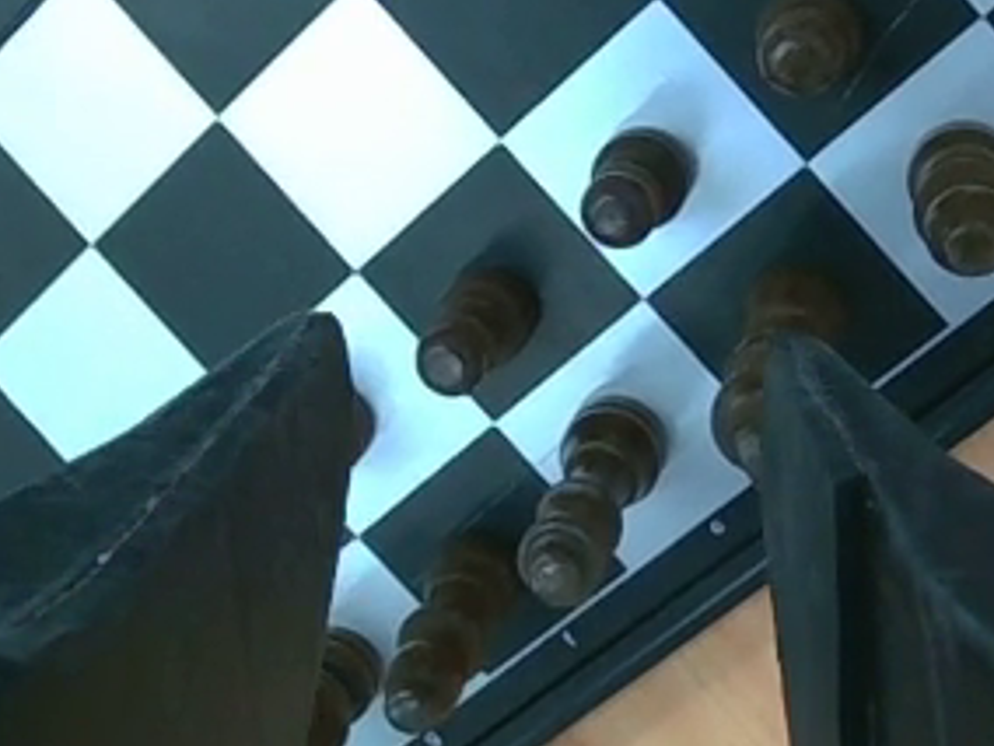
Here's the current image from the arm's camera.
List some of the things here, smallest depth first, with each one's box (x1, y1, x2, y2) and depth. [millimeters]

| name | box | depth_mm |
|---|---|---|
| dark brown chess piece | [581, 130, 693, 249] | 227 |
| dark brown chess piece | [382, 529, 518, 735] | 239 |
| dark brown chess piece | [518, 396, 665, 609] | 243 |
| dark brown chess piece | [416, 266, 539, 396] | 245 |

